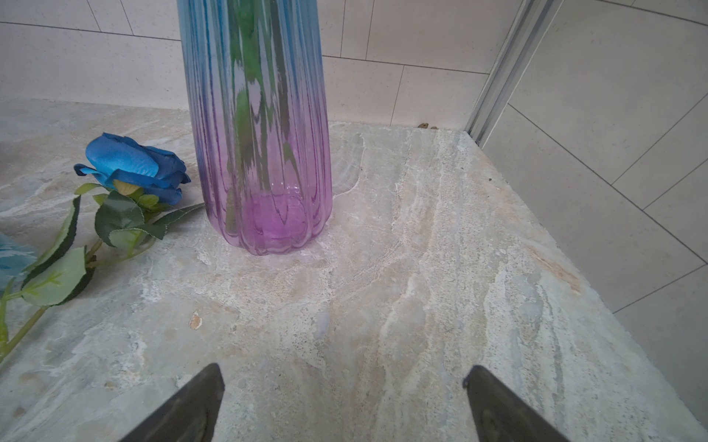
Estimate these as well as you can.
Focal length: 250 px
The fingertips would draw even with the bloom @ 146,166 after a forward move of 14 cm.
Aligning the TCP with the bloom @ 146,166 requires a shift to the left.
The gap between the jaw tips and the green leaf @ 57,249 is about 23 cm.
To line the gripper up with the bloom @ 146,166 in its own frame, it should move 16 cm left and 4 cm up.
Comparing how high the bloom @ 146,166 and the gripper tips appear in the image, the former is higher.
